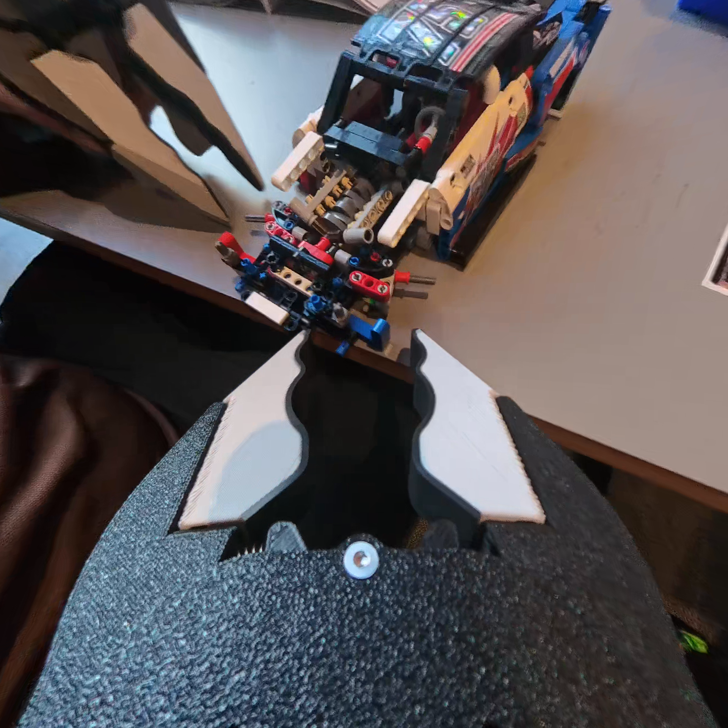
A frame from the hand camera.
Query: depth from camera for the white-edged sheet seen at <719, 268>
Reply in plain English.
Result: From the look of it, the white-edged sheet seen at <719, 268> is 17.6 cm from the camera.
Query: Camera-to-car seen at <453, 138> range? Reply in plain English.
Result: The depth of the car seen at <453, 138> is 15.4 cm.
Query: Is the spot at pixel <184, 493> located more distant from the camera compared to the spot at pixel <603, 192>?
Result: No.
Query: need distance the spot at pixel <559, 443> to the white-edged sheet seen at <719, 268>
Reply in plain English.
Result: Taking depth into account, the spot at pixel <559, 443> and the white-edged sheet seen at <719, 268> are 14.0 cm apart.
Query: Depth of the spot at pixel <688, 504> from the viewer? Reply in plain English.
Result: Measured from the camera, the spot at pixel <688, 504> is 72.3 cm away.
Query: Work out how far the spot at pixel <458, 230> is from the camera's viewpoint. Reply in plain English.
Result: The spot at pixel <458, 230> lies at roughly 18.0 cm from the camera.
Query: what is distance of the spot at pixel <384, 460> to the camera
Reply in plain English.
Result: From the lens, the spot at pixel <384, 460> is about 24.0 cm away.
Query: The spot at pixel <182, 625> and the spot at pixel <559, 443>: how much farther off is the second one? Reply in plain English.
Result: How much farther the spot at pixel <559, 443> is than the spot at pixel <182, 625> from the camera: 12.0 cm.
